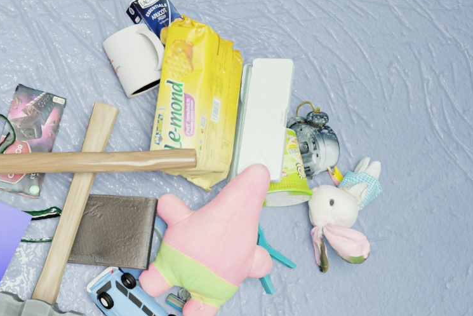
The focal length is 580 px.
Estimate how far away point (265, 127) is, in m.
0.88
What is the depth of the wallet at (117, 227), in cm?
80.7
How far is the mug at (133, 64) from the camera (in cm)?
88.1
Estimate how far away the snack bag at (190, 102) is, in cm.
86.6
